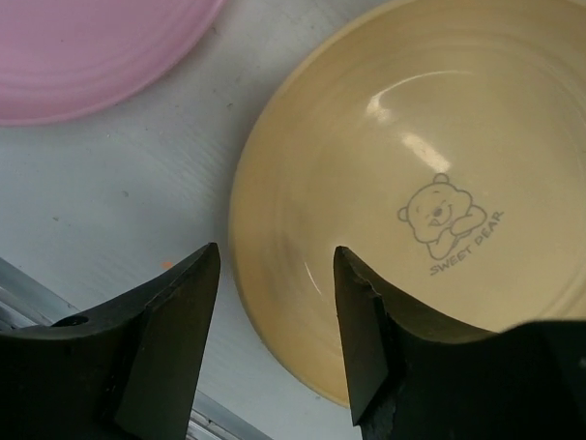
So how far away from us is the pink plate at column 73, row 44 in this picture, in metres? 0.158
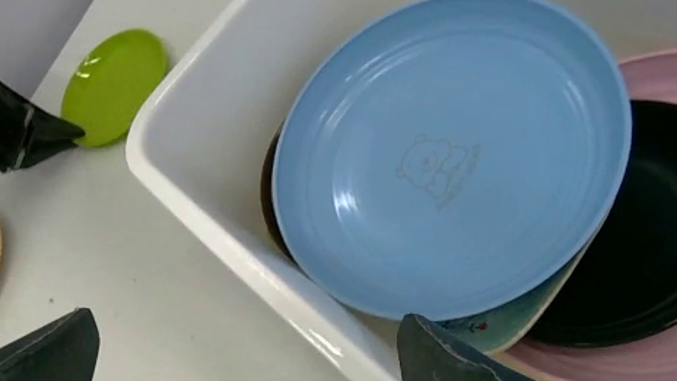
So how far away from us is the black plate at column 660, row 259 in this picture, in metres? 0.280
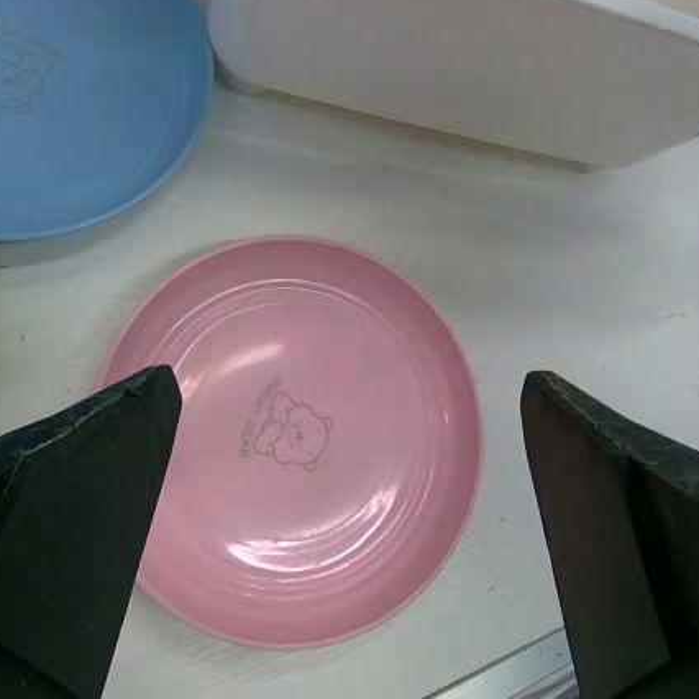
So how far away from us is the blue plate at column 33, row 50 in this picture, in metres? 0.328
